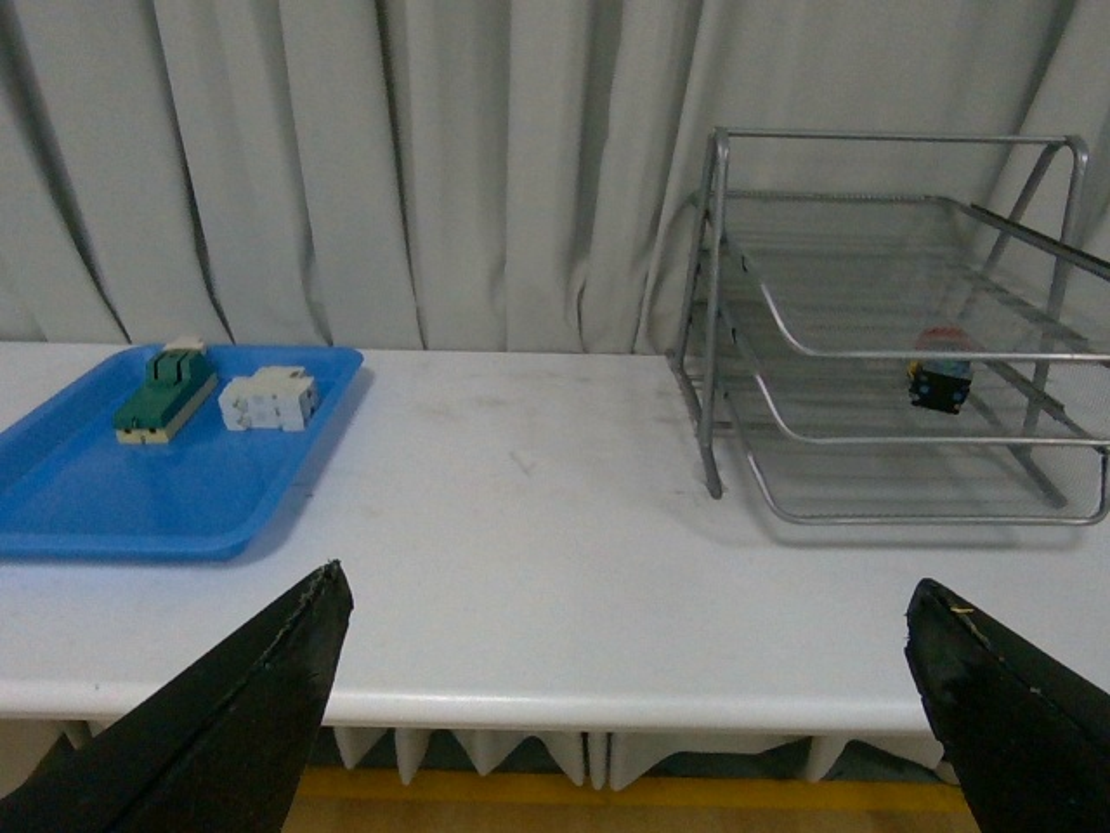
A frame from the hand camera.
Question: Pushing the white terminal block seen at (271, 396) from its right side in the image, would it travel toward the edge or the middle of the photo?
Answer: the edge

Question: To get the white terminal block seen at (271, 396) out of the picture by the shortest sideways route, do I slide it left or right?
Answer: left

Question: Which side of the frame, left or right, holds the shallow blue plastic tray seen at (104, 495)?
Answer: left

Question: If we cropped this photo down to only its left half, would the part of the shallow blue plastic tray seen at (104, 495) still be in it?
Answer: yes

